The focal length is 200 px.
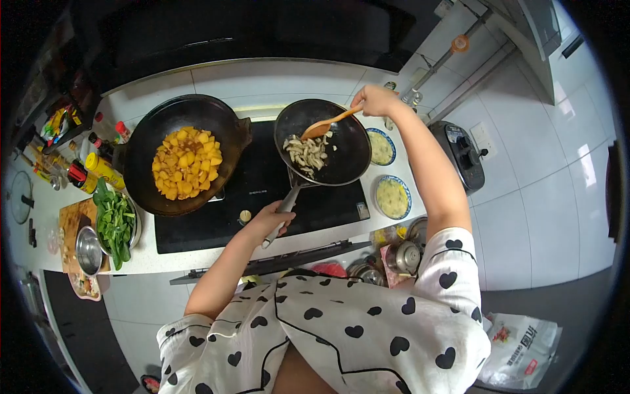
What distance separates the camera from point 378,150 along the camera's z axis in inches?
30.79

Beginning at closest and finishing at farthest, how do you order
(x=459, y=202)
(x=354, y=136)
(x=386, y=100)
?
(x=459, y=202)
(x=386, y=100)
(x=354, y=136)

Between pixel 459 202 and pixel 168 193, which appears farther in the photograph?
pixel 168 193

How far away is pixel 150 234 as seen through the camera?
0.498m

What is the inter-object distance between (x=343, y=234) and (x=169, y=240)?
59.3 centimetres

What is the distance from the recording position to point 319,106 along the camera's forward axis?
0.647m

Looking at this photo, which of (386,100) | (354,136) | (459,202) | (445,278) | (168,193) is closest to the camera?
(445,278)

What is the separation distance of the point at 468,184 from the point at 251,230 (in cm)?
75.2

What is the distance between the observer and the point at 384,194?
28.79 inches

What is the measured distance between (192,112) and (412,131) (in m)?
0.597

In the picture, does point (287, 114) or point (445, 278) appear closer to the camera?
point (445, 278)

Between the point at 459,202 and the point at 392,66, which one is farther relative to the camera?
the point at 392,66

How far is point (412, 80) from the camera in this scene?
666mm

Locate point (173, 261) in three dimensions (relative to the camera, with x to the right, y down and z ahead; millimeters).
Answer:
(-429, 219, 496)

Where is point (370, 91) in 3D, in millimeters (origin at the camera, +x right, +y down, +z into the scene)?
(114, -188, 335)

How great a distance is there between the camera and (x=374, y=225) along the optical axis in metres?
0.735

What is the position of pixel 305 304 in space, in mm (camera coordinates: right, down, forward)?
(-7, 166, 263)

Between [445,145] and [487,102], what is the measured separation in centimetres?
35.2

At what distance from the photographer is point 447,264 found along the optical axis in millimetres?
197

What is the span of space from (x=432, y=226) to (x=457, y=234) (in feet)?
0.190

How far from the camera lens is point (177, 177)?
18.89 inches

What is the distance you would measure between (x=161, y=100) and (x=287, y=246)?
0.630 meters

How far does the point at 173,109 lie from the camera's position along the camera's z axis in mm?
489
